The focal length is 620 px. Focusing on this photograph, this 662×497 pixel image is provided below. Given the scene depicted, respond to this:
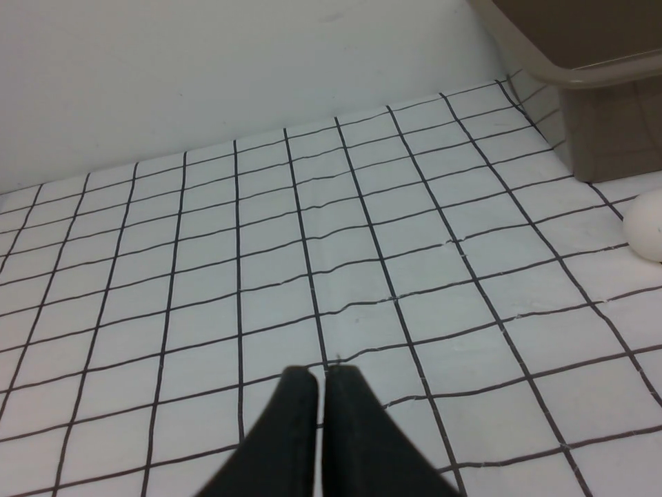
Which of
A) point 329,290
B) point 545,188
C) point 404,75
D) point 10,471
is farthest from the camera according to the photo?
point 404,75

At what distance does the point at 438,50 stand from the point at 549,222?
0.232 meters

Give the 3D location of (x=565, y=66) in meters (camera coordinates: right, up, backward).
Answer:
(0.202, 0.157, -0.550)

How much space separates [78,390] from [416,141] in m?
0.320

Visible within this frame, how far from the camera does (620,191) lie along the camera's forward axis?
413 mm

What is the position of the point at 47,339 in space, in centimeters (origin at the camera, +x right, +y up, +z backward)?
(-18.9, -6.1, -40.8)

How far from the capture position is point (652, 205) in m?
0.342

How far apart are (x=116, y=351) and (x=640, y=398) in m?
0.291

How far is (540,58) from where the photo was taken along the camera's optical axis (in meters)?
0.390

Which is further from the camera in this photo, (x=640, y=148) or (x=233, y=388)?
(x=640, y=148)

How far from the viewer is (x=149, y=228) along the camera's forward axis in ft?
1.629

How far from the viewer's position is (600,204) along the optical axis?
1.336ft

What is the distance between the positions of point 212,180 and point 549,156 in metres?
0.275

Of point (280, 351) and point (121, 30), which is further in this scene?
point (121, 30)

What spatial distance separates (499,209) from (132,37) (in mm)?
342

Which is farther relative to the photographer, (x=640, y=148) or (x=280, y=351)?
(x=640, y=148)

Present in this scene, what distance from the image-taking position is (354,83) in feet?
1.886

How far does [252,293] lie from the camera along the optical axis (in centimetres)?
40.6

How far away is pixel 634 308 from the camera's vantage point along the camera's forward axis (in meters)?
0.333

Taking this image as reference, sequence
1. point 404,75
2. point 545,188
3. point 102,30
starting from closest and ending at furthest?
point 545,188 < point 102,30 < point 404,75

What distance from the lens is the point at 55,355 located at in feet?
1.292

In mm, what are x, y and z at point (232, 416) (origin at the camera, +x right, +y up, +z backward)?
(-52, -89, -327)

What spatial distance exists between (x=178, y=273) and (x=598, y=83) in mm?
292
